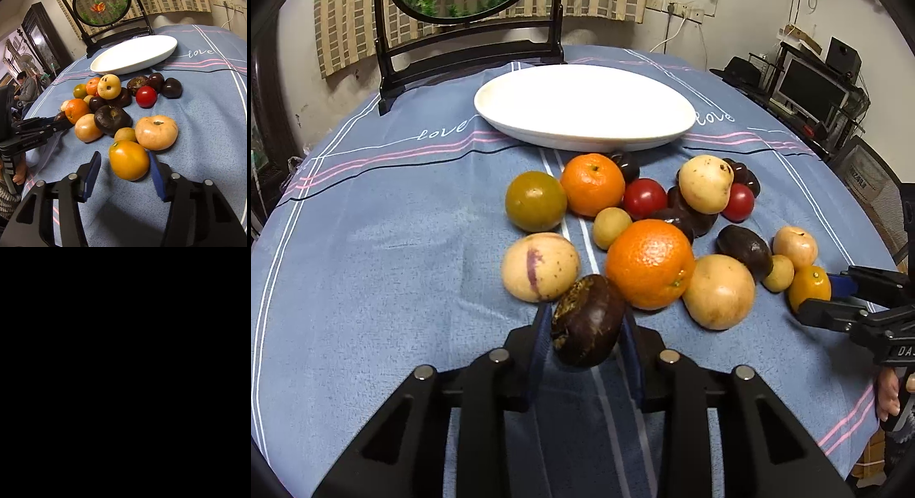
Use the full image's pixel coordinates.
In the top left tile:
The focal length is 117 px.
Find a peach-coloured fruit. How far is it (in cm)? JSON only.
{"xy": [156, 132], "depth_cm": 10.3}
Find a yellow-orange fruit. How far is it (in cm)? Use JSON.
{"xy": [128, 159], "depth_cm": 9.7}
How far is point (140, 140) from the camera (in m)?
0.110
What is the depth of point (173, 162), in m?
0.105
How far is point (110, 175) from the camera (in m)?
0.124
